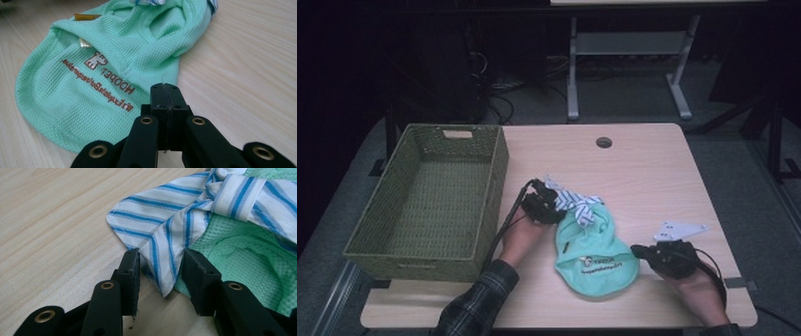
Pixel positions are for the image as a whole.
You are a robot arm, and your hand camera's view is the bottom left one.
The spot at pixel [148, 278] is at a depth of 111mm.
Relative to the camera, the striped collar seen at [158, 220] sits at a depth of 129mm.
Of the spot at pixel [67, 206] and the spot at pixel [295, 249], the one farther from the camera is the spot at pixel [67, 206].
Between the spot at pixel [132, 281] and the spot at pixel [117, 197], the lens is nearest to the spot at pixel [132, 281].
